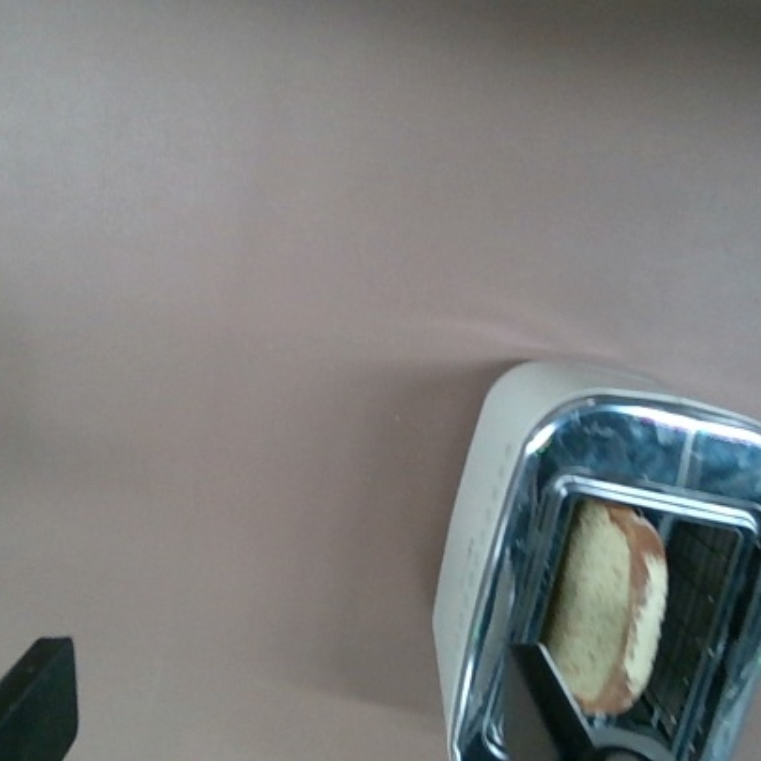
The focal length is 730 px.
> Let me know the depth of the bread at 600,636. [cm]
35.7 centimeters.
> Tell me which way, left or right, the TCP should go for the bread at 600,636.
Right.
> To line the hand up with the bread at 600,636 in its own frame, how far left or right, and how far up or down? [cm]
13.9 centimeters right, then 8.2 centimeters down.
